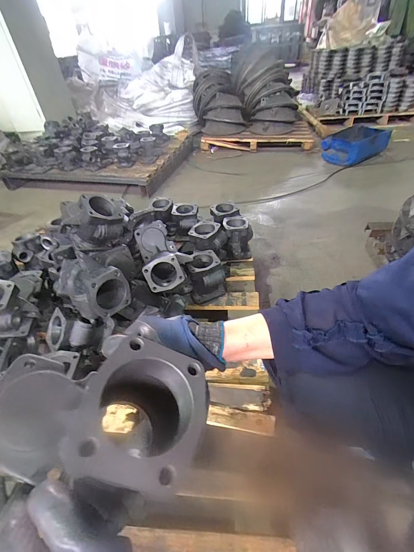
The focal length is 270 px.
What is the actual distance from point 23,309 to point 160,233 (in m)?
0.419

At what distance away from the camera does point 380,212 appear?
145.9 cm

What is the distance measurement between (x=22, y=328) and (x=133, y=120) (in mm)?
2186

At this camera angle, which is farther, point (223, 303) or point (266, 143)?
point (266, 143)

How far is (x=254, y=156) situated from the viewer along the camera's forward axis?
6.984ft

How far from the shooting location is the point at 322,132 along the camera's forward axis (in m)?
2.217

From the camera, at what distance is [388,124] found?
84.34 inches

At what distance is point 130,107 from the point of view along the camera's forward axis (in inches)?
91.48

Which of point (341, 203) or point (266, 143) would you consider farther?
point (266, 143)

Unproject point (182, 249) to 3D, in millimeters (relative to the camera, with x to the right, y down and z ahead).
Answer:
(-102, -110, 1112)

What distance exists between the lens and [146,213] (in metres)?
0.796

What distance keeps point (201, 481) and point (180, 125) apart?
8.266ft

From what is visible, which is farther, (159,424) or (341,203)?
(341,203)

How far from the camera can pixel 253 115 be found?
2.046m

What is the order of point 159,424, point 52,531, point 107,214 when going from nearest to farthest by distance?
point 52,531
point 159,424
point 107,214

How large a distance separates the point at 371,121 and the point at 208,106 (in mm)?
1301

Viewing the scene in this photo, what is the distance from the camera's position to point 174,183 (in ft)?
5.688

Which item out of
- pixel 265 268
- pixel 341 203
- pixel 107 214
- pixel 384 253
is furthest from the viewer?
pixel 341 203

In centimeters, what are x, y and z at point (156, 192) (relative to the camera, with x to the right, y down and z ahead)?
(-31.8, -53.2, 168.9)

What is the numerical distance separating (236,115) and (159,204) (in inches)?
56.06

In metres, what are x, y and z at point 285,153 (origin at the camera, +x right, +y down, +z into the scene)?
(0.618, -0.960, 2.087)

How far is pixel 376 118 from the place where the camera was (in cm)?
211.6

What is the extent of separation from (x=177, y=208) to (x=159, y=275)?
0.379m
